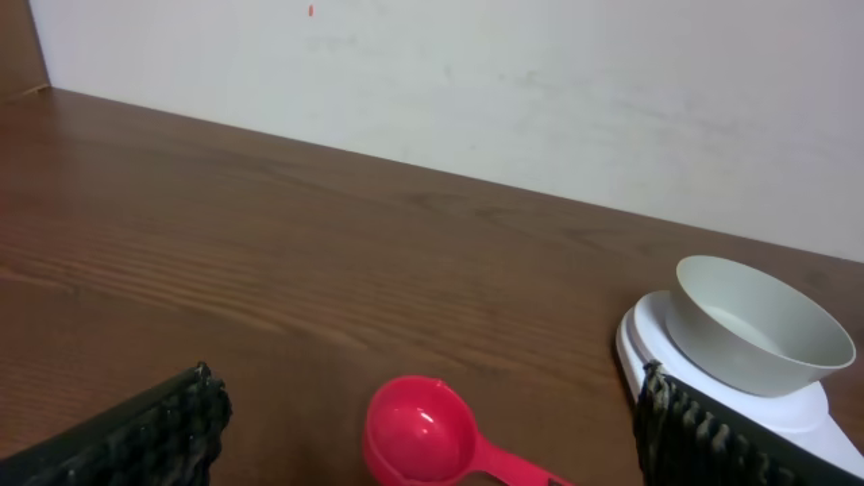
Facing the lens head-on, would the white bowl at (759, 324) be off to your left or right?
left
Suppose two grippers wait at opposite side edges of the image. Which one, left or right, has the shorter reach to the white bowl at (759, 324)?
right
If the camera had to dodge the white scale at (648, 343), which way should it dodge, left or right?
left
